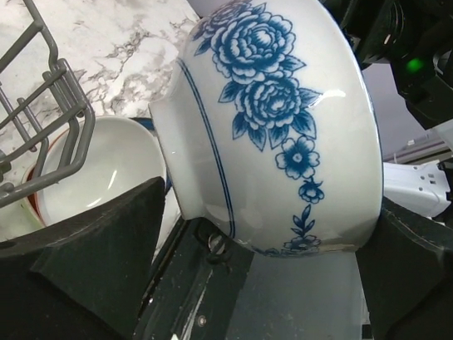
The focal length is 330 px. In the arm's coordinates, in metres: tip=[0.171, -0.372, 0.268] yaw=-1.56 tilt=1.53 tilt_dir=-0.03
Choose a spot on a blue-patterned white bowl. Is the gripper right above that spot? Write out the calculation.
Blue-patterned white bowl: at (264, 119)
Where the gripper would land: (26, 276)
Offset right in the picture ≈ -0.043 m, after correcting for the viewing angle (in raw pixels, the point is right of the landing spot)
Offset up in the picture ≈ -0.012 m, after correcting for the viewing angle (in raw pixels, the point is above the landing spot)
Picture right, in the arm's axes = (cos(yaw), sin(yaw)) = (cos(-1.56), sin(-1.56)) = (0.011, -1.000)
Picture up, in the arm's axes = (-sin(yaw), cos(yaw)) = (1.000, 0.011)
Move = offset right × picture right + offset up × picture up = -0.043 × (0.011, -1.000) + (-0.012) × (1.000, 0.011) = (-0.012, 0.043) m
Goal = tip + move = (0.171, -0.372) + (-0.012, 0.043) = (0.159, -0.329) m
Distance to move = √((-0.012)² + 0.043²) = 0.045 m
Lined up (within 0.02 m)? 0.045 ≥ 0.02, so no
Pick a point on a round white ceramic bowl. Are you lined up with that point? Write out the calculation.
Round white ceramic bowl: at (125, 157)
Where the gripper would land: (26, 276)
Offset right in the picture ≈ 0.017 m
Offset up in the picture ≈ 0.100 m
Picture right, in the arm's axes = (cos(yaw), sin(yaw)) = (cos(-1.56), sin(-1.56)) = (0.011, -1.000)
Picture up, in the arm's axes = (-sin(yaw), cos(yaw)) = (1.000, 0.011)
Move = offset right × picture right + offset up × picture up = 0.017 × (0.011, -1.000) + 0.100 × (1.000, 0.011) = (0.100, -0.016) m
Goal = tip + move = (0.171, -0.372) + (0.100, -0.016) = (0.271, -0.388) m
Distance to move = √(0.100² + (-0.016)²) = 0.101 m
Lined up (within 0.02 m)? 0.101 ≥ 0.02, so no
